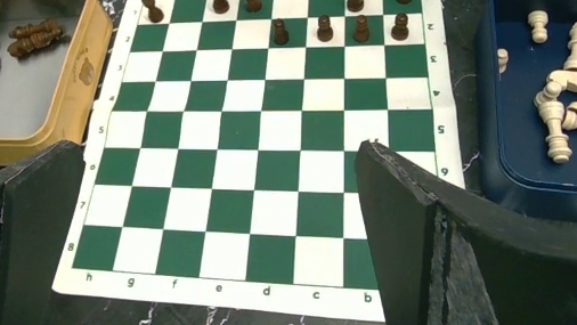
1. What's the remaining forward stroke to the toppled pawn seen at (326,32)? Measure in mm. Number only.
268
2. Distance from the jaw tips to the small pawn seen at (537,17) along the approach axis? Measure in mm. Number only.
242
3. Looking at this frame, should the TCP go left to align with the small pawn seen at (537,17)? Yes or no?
No.
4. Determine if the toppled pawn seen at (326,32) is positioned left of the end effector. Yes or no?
No.
